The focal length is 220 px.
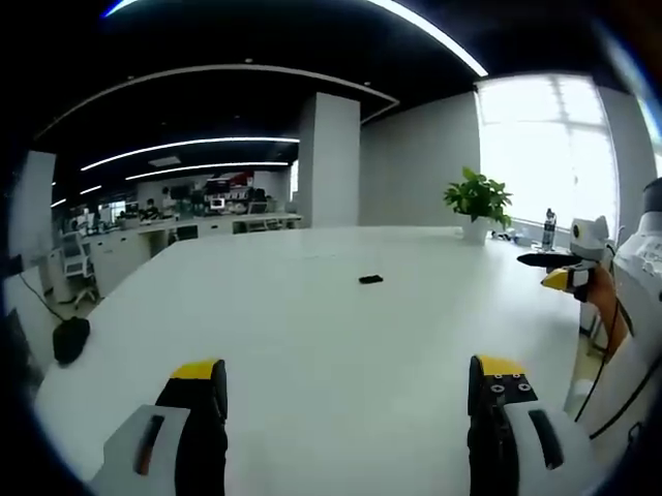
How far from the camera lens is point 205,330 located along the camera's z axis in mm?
215

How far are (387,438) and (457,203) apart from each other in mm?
1147

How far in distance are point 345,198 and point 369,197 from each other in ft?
1.684

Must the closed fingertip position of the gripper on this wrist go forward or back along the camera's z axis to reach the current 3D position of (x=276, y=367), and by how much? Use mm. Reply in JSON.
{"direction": "forward", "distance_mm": 51}

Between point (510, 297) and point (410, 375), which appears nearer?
point (410, 375)

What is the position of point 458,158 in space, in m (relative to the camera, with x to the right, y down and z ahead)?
(1.491, -1.286, 2.268)

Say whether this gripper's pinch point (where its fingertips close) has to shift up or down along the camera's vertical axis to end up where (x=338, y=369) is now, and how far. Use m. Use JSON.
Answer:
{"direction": "down", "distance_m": 0.046}

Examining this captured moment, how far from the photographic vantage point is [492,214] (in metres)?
0.836

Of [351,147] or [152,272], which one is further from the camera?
[351,147]

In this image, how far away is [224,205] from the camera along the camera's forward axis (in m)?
3.460

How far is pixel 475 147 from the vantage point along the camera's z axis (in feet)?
6.661

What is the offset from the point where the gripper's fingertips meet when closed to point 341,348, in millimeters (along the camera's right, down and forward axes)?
(4, 38, 83)

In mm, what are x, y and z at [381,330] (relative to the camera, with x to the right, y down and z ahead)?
(46, 80, 240)

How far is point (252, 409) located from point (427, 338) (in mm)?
188

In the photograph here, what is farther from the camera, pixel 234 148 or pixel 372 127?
pixel 234 148

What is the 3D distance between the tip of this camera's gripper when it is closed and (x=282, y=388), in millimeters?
74

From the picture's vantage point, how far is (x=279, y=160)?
16.545 ft

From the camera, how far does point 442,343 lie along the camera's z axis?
8.18 inches

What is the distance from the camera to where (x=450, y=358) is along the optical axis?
0.602 ft

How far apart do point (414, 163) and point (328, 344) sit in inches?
129.11

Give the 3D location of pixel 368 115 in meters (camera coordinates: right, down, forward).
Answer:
(0.510, -2.653, 3.355)

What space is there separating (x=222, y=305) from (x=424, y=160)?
317.8 cm

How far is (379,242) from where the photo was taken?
2.504ft

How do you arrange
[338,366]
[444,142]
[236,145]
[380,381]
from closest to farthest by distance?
[380,381]
[338,366]
[444,142]
[236,145]

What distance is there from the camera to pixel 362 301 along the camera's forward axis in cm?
31.4

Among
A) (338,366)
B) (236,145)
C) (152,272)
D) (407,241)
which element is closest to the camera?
(338,366)
